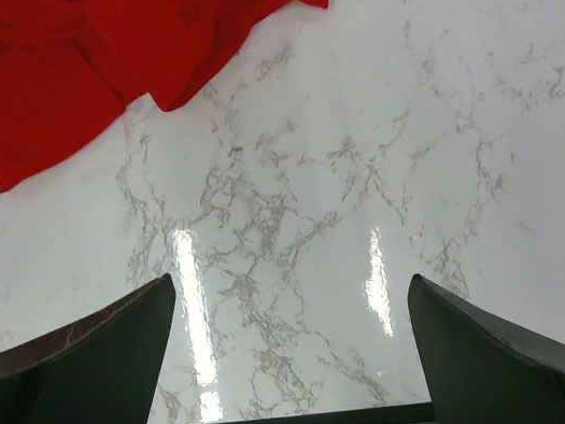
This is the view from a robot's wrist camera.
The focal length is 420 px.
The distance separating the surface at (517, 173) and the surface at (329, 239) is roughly 15.9 cm.
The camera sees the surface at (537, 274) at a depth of 32.8 cm.
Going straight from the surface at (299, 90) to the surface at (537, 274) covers 24.3 cm.
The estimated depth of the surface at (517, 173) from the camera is 33.1 cm.
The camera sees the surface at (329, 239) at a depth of 34.6 cm.
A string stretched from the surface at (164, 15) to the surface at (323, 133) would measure 15.8 cm.
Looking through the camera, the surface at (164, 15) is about 34.1 cm away.
